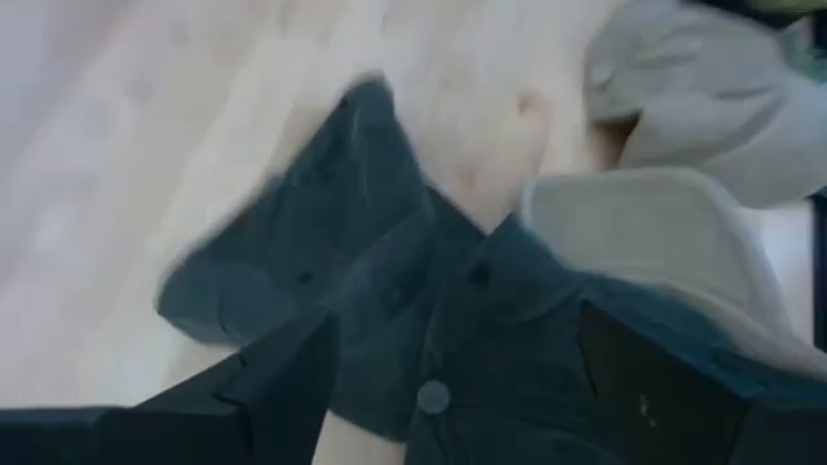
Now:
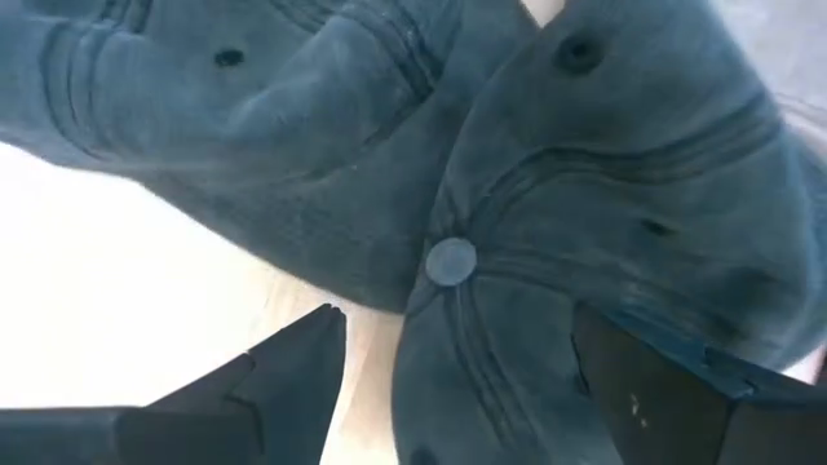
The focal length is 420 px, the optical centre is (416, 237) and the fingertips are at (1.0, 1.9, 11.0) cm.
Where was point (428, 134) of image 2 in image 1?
[415, 316]
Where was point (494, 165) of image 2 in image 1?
[451, 334]
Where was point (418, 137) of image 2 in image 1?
[409, 318]
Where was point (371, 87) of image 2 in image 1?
[380, 294]
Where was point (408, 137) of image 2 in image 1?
[403, 320]
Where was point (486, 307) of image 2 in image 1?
[458, 429]
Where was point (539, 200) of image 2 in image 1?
[481, 354]
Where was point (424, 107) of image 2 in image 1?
[411, 304]
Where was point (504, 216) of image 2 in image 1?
[462, 365]
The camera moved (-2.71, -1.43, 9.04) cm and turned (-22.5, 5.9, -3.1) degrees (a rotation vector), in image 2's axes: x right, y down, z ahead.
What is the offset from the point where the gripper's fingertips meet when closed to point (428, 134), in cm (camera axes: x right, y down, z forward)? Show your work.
Match in image 1: (415, 316)
Lens distortion: small
Without the rotation = (415, 316) rotated by (22.5, -5.9, 3.1) degrees = (371, 147)
Disparity in x = 371 - 428 = -57 px
Pixels from centre = 371 - 416 = -45 px
Depth = (focal length · move right - pixels from centre · move ahead) / disparity = (420 · (-2.71) - (-45) · 9.04) / (-57) = (-1138.2 - (-406.8)) / (-57) = -731.4 / (-57) = 12.8 cm
Right of the camera = (x - centre x) · depth / focal length = (428 - 416) · 12.8 / 420 = 0.4 cm
Down from the camera = (y - centre y) · depth / focal length = (134 - 237) · 12.8 / 420 = -3.1 cm
From the fingertips = (right, down, depth) - fingertips = (0.4, -3.1, 12.8) - (1.0, 1.9, 11.0) = (-0.6, -5.0, 1.8) cm
Would the fingertips close on that exact spot? no
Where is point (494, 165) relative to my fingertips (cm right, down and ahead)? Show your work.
Match in image 1: (451, 334)
Lens distortion: small
Without the rotation = (451, 334) rotated by (22.5, -5.9, 3.1) degrees = (406, 167)
Disparity in x = 406 - 494 = -88 px
Pixels from centre = 406 - 416 = -10 px
Depth = (focal length · move right - pixels from centre · move ahead) / disparity = (420 · (-2.71) - (-10) · 9.04) / (-88) = (-1138.2 - (-90.4)) / (-88) = -1047.8 / (-88) = 11.9 cm
Right of the camera = (x - centre x) · depth / focal length = (494 - 416) · 11.9 / 420 = 2.2 cm
Down from the camera = (y - centre y) · depth / focal length = (165 - 237) · 11.9 / 420 = -2.0 cm
From the fingertips = (right, down, depth) - fingertips = (2.2, -2.0, 11.9) - (1.0, 1.9, 11.0) = (1.2, -3.9, 0.9) cm
Would the fingertips close on that exact spot? no
